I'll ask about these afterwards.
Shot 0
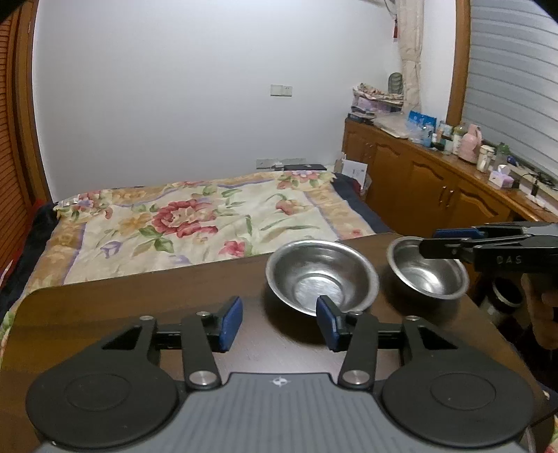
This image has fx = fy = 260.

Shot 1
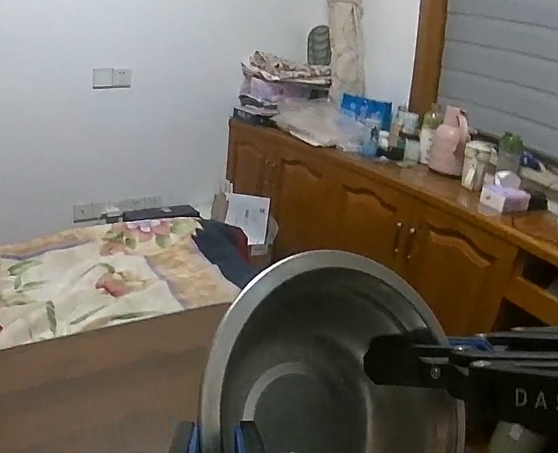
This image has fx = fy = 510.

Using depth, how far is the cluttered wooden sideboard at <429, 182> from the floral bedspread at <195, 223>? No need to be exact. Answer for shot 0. about 1.29 meters
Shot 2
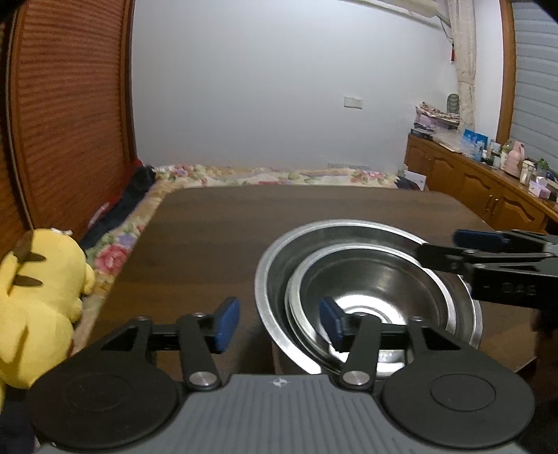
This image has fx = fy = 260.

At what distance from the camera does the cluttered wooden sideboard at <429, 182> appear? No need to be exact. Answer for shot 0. about 1.33 meters
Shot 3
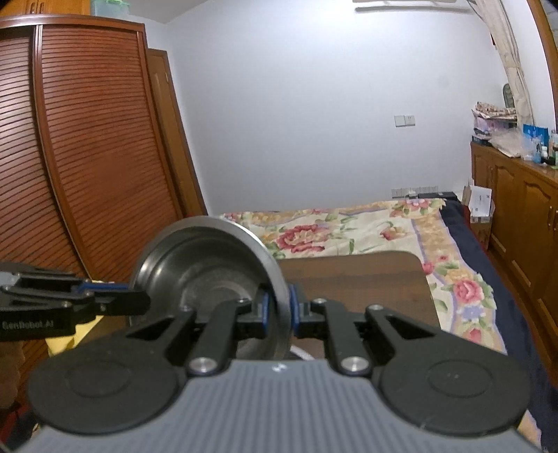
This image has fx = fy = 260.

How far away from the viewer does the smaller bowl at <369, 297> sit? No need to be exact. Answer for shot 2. about 0.22 meters
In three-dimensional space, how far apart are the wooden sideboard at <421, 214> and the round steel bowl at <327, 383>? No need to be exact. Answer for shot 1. about 1.40 meters
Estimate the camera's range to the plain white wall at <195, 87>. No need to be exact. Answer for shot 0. about 1.56 meters
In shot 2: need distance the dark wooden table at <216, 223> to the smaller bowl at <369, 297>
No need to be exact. about 0.27 meters
